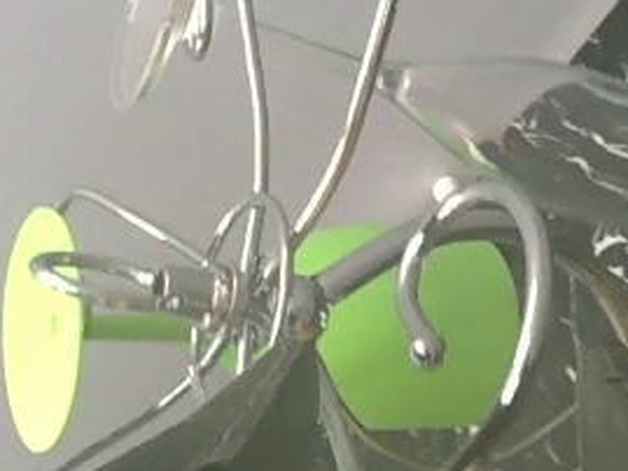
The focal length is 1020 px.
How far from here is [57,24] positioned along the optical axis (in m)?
0.586

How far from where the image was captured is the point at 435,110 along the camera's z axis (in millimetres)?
650

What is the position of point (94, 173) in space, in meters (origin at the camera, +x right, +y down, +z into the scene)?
(-0.134, -0.039, 0.660)

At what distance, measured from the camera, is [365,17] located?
619 mm

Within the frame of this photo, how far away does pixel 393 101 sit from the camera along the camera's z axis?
0.648 meters

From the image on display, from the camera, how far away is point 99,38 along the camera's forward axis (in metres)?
0.596

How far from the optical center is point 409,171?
706 millimetres

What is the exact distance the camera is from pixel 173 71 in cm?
62.1

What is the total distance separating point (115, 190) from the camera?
0.670 m

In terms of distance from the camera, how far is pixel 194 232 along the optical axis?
70.8 centimetres

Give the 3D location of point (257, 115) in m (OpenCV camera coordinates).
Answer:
(-0.032, -0.075, 0.639)
